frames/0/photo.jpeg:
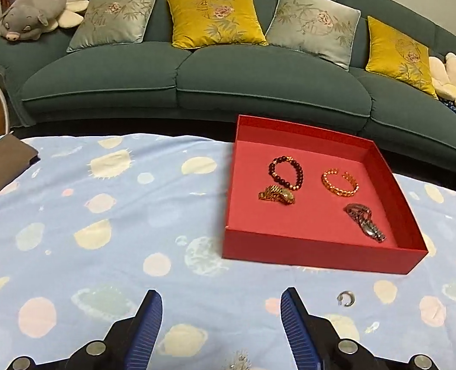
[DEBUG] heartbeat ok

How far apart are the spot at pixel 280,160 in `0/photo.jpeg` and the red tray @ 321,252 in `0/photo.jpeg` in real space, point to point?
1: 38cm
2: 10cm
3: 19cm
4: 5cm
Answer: 3
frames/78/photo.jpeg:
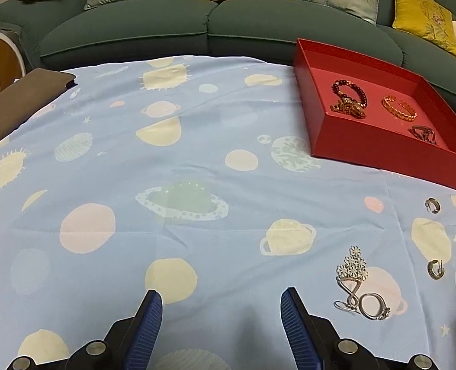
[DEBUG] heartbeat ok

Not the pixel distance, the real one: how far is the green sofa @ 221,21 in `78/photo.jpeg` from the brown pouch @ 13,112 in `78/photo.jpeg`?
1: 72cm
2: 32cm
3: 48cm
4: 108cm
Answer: 1
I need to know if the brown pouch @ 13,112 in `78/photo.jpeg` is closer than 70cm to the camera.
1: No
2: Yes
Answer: 2
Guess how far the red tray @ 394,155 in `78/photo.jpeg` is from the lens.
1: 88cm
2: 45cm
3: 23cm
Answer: 3
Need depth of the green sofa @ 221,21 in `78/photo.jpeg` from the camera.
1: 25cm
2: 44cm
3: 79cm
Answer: 3
